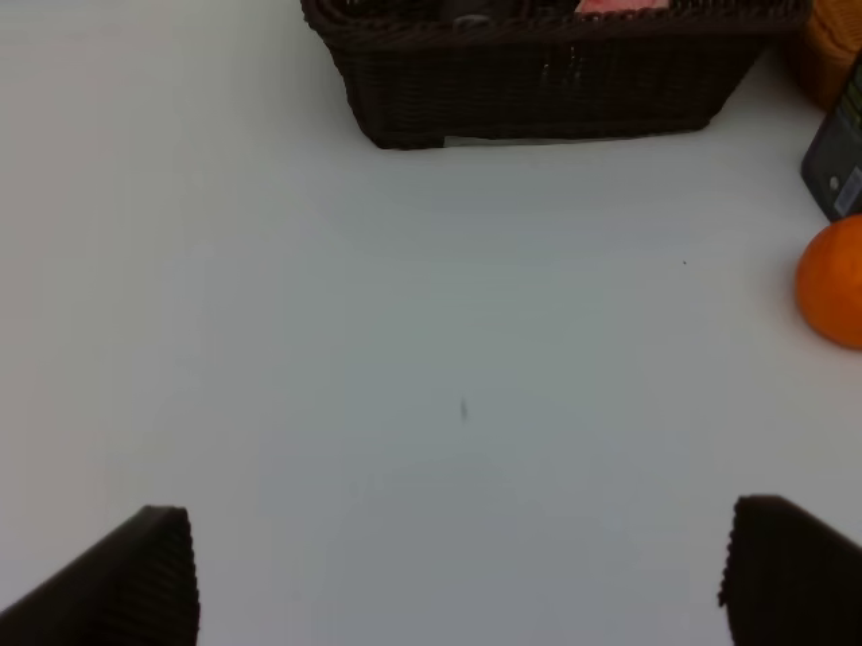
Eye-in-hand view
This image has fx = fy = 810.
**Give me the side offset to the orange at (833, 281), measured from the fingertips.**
right 211 mm

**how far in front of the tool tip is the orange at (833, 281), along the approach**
about 315 mm

